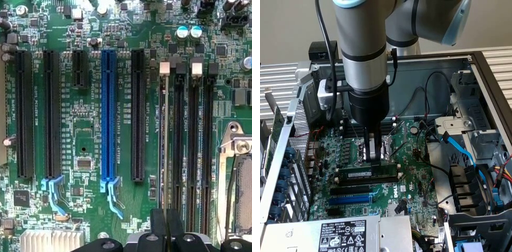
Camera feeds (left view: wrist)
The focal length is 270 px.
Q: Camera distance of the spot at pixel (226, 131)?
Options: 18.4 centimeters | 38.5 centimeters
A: 18.4 centimeters
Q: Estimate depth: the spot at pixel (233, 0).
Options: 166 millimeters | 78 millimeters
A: 166 millimeters
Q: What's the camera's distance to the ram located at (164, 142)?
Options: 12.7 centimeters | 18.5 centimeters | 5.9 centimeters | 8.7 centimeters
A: 18.5 centimeters
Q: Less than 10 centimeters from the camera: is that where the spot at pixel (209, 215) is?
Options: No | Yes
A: No
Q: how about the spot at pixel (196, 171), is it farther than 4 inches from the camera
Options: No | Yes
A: Yes
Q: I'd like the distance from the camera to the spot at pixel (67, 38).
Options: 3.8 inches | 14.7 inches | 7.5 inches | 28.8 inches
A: 7.5 inches
